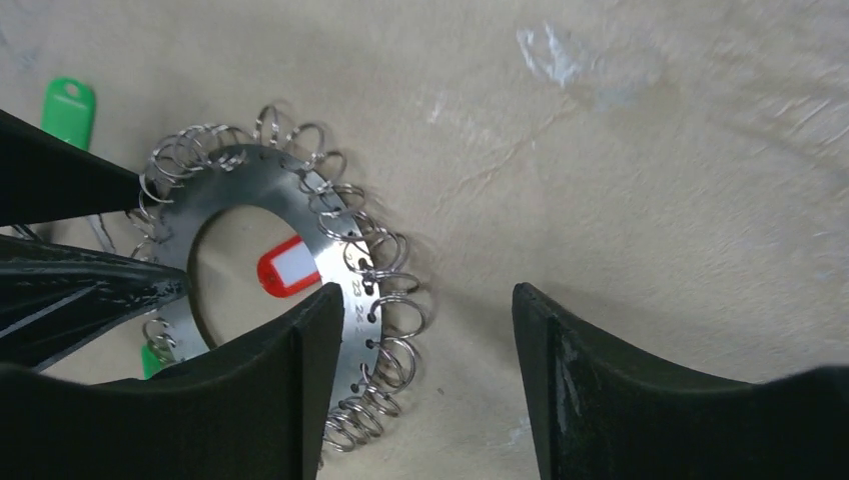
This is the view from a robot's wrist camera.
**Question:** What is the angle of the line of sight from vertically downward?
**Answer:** Around 25°

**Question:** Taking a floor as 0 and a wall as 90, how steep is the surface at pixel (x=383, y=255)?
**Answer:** Around 2°

